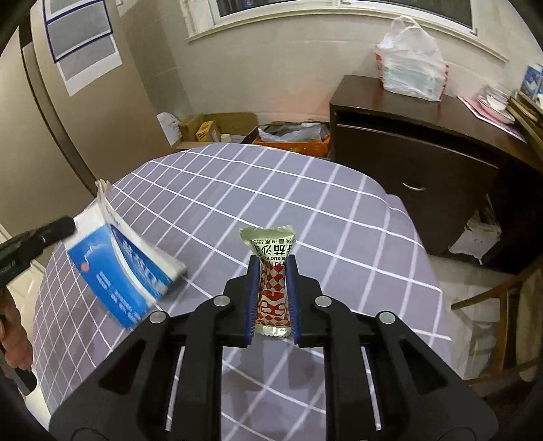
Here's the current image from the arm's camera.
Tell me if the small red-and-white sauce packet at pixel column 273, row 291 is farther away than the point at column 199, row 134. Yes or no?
no

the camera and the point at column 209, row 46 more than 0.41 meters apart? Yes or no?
yes

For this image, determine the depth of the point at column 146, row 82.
1.180 meters

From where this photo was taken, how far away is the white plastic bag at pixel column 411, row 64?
0.438 meters

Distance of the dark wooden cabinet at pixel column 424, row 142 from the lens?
0.436 meters

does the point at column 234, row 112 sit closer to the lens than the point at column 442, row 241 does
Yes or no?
no

